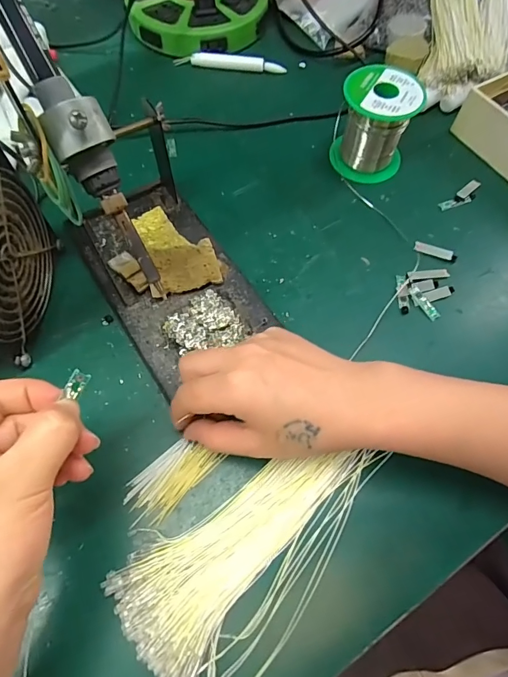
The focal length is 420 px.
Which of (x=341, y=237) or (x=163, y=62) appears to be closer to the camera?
(x=341, y=237)

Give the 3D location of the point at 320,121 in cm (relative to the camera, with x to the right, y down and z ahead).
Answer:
(6.7, -21.8, 41.8)

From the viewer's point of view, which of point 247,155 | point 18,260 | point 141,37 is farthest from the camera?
point 141,37

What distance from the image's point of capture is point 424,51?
391 mm

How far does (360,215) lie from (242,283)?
0.430 feet

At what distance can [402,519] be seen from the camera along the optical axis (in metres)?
0.27

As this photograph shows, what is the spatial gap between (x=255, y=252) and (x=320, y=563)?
0.24m

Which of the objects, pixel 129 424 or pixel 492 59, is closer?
pixel 129 424

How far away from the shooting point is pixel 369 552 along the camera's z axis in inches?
10.17

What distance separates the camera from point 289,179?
1.277 feet

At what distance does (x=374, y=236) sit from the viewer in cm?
36.5

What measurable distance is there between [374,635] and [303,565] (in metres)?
0.05

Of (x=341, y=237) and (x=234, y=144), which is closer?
(x=341, y=237)

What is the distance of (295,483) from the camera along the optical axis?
270 millimetres

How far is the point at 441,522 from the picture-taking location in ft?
0.88

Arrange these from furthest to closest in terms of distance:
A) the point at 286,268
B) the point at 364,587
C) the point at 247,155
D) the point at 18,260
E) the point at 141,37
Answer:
the point at 141,37
the point at 247,155
the point at 286,268
the point at 18,260
the point at 364,587

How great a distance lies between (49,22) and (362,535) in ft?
1.97

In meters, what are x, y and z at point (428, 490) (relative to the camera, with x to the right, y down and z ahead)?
(0.117, 0.102, 0.278)

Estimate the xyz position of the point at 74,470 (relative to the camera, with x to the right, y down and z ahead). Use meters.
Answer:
(-0.087, 0.064, 0.202)

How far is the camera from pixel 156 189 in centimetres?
36.5

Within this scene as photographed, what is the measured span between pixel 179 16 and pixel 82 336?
1.178 ft

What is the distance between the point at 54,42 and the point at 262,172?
283mm

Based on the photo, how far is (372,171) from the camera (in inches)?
15.65
